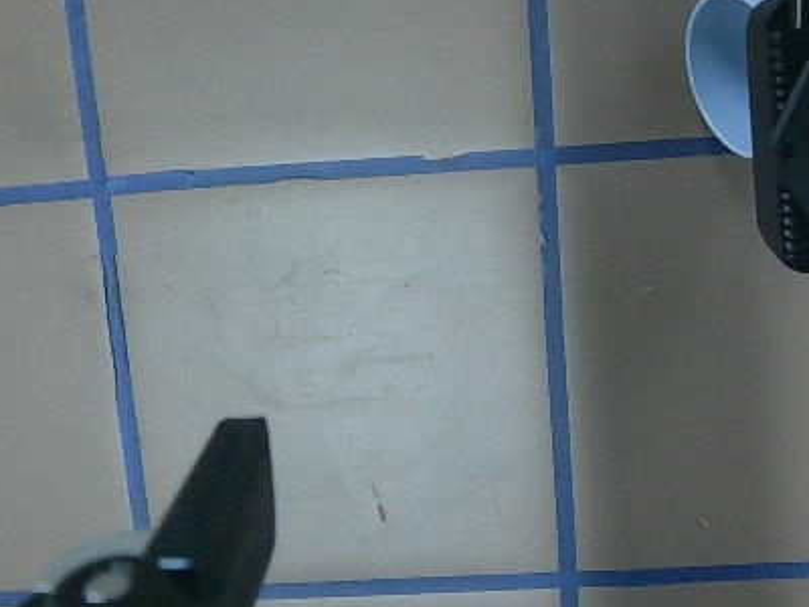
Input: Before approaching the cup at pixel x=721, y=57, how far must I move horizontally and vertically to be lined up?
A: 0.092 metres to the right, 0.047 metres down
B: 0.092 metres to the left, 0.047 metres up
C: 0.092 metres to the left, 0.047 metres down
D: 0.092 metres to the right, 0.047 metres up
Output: D
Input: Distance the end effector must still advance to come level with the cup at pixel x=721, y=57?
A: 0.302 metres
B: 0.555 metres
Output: A
